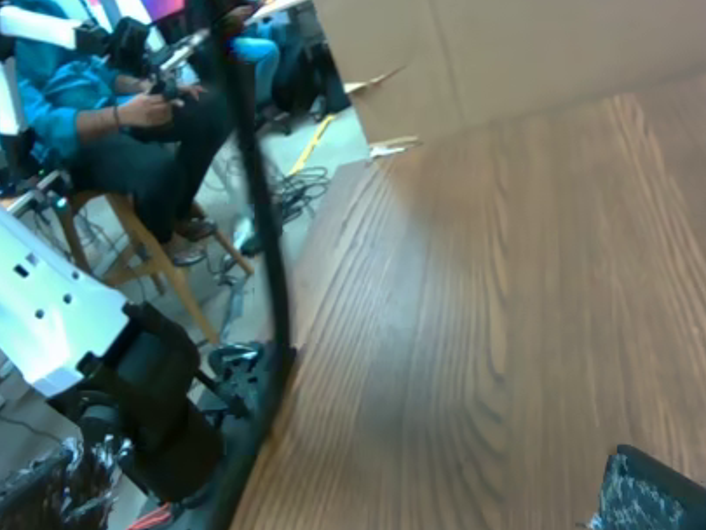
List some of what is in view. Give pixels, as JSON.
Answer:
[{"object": "cable", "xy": [253, 215]}]

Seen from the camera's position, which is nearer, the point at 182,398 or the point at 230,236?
the point at 182,398

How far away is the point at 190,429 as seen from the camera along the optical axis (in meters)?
0.408

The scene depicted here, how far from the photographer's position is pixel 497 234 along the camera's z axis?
0.588 metres

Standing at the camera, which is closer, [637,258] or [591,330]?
[591,330]

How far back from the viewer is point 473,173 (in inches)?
27.91

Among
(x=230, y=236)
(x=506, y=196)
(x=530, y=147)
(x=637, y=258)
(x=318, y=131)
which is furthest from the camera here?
(x=318, y=131)

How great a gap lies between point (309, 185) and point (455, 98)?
2169 mm

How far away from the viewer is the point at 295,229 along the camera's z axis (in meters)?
2.576

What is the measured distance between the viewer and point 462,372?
457mm

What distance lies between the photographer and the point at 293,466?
17.57 inches

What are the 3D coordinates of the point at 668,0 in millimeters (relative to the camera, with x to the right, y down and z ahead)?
(379, -317, 666)

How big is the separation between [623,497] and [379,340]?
1.441ft

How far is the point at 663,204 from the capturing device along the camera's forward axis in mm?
527

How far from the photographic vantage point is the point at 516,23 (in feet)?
2.327

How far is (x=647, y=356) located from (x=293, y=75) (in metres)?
3.517

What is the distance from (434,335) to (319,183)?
244.9 cm

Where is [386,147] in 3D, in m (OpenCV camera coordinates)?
(0.050, -0.176, 0.846)
